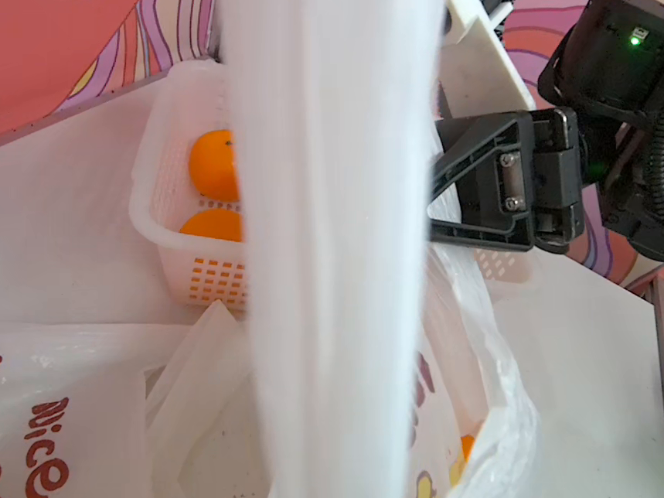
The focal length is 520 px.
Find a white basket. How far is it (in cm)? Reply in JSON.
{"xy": [202, 260], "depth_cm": 38.5}
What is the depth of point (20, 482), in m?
0.31
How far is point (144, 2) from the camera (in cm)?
67.8
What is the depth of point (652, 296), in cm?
70.0
